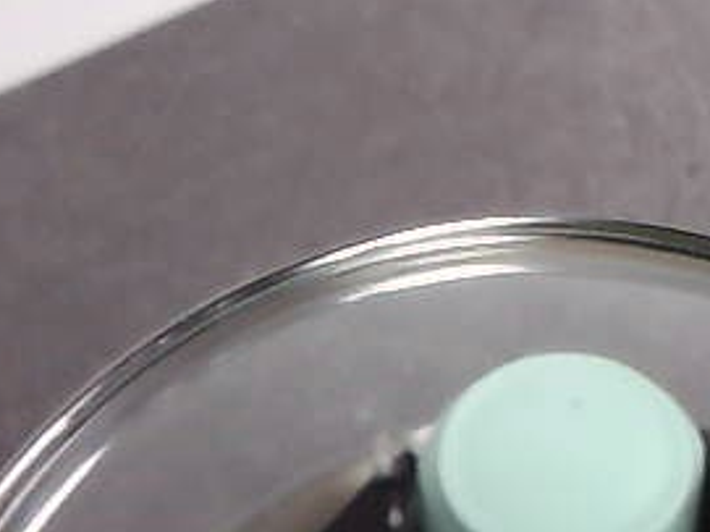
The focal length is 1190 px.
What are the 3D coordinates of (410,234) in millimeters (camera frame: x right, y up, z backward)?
(9, 5, -198)

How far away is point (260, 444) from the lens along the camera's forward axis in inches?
7.16

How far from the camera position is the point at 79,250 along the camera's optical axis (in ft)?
1.690

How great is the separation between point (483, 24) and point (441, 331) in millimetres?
460

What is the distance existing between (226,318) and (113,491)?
0.030m

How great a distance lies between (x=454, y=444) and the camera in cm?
12.0

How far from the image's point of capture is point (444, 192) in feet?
1.710

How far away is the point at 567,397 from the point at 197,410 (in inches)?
3.01

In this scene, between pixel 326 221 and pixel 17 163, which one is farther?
pixel 17 163

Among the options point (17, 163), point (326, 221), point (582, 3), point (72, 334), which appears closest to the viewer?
point (72, 334)

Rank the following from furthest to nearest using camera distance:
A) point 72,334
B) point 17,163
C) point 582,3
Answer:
point 582,3, point 17,163, point 72,334

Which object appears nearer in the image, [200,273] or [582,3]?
[200,273]

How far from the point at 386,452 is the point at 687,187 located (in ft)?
1.183

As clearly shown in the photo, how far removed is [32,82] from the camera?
0.619 m

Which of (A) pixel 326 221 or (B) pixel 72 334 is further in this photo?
(A) pixel 326 221

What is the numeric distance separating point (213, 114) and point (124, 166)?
0.051 metres

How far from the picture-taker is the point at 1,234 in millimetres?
528

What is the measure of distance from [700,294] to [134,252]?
353 mm

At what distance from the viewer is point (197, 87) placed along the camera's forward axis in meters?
0.601

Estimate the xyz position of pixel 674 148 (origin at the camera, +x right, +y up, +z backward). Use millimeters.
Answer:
(145, 54, -529)

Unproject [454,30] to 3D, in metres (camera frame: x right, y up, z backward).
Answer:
(0.052, 0.125, -0.625)

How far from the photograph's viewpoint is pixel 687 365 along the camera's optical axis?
18.3 cm

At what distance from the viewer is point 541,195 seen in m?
0.513
